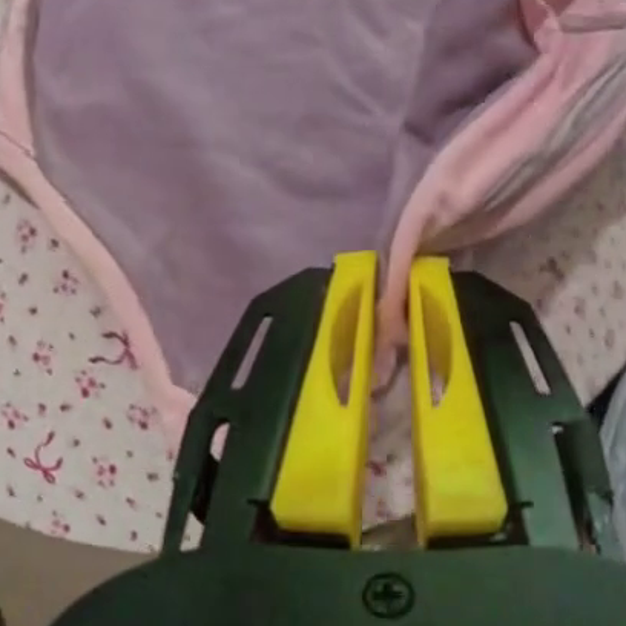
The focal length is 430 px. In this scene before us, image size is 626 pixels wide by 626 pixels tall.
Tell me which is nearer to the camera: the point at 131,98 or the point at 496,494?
the point at 496,494

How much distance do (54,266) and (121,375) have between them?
78 millimetres

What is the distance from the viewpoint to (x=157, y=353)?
0.255 meters

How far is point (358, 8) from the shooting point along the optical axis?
0.282 m

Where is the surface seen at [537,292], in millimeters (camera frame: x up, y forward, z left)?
(13, 303, -173)

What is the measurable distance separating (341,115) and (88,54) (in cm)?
18.7

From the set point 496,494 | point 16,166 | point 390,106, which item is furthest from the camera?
point 390,106

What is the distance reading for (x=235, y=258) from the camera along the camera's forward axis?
0.260m

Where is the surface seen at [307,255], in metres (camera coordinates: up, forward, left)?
(0.036, 0.271, 0.004)

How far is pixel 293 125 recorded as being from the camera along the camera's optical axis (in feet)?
0.896

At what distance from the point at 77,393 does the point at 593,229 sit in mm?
410

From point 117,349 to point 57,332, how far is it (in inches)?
1.58

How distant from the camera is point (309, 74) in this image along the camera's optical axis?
0.903 ft

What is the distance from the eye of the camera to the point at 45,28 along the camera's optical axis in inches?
9.46

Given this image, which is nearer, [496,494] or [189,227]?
[496,494]

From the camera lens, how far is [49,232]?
24.4 cm

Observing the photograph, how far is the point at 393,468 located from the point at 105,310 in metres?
0.209

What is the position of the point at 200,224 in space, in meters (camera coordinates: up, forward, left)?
(0.052, 0.255, 0.069)

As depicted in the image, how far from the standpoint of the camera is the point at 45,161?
0.244 m

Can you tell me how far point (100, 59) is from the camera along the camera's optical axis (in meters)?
0.249

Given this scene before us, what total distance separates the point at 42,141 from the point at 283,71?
171 mm

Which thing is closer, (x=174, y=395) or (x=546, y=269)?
(x=174, y=395)

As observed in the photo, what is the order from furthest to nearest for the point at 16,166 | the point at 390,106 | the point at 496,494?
the point at 390,106, the point at 16,166, the point at 496,494
